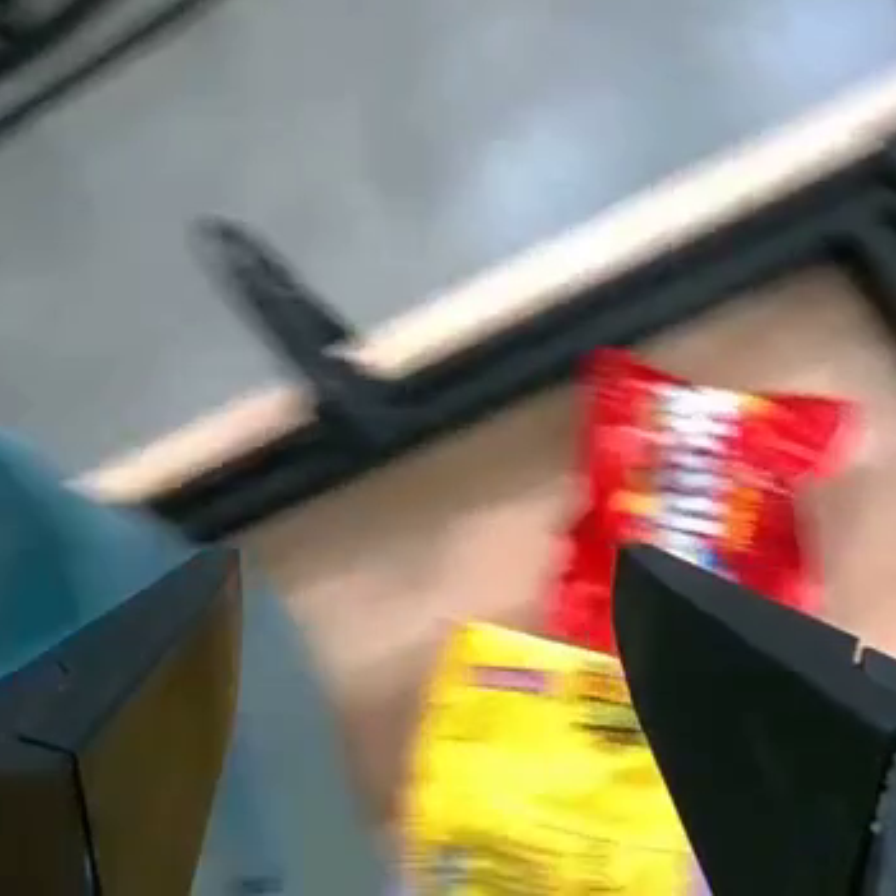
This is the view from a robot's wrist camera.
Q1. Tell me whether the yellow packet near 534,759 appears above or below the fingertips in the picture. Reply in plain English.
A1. In the picture, the yellow packet near 534,759 is below the fingertips.

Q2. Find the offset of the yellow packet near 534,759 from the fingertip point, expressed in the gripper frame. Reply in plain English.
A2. Roughly 1.2 inches to the right, 3.3 inches down and 2.3 inches forward.

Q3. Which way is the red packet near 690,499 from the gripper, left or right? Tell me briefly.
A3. Right, as far as I can tell.

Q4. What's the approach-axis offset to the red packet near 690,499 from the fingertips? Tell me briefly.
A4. 4.0 inches from the fingertips.

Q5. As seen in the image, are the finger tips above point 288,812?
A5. Yes.

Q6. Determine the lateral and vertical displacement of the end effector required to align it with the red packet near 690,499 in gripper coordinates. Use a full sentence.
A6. The gripper should go 3.0 inches to the right and 1.4 inches down.

